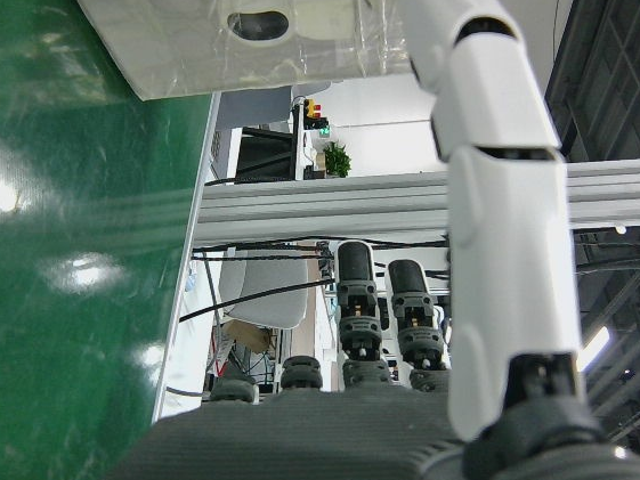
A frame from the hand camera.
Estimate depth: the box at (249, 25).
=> It's about 22.5 cm away.
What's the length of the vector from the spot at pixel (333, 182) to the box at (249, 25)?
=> Best guess: 31.8 cm.
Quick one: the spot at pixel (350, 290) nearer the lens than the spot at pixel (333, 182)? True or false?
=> True.
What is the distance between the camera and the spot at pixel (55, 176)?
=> The depth is 19.8 cm.
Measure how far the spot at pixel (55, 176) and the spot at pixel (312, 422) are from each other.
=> approx 15.5 cm
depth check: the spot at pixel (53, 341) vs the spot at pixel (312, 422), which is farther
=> The spot at pixel (53, 341) sits farther back.
